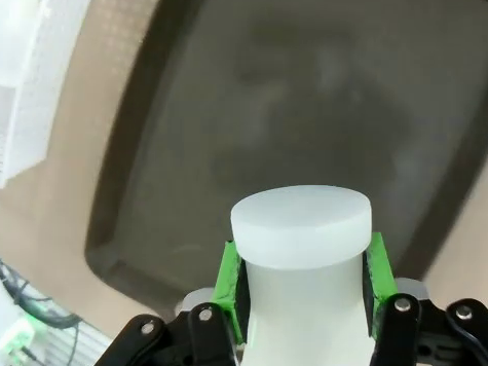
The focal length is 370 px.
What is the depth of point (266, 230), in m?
0.12
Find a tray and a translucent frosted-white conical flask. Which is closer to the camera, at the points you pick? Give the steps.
Tray: at (311, 53), depth: about 28.0 cm
Translucent frosted-white conical flask: at (302, 235), depth: about 11.7 cm
Depths: 11.7 < 28.0
Closer: translucent frosted-white conical flask
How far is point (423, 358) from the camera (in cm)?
10.4
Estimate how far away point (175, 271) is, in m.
0.33
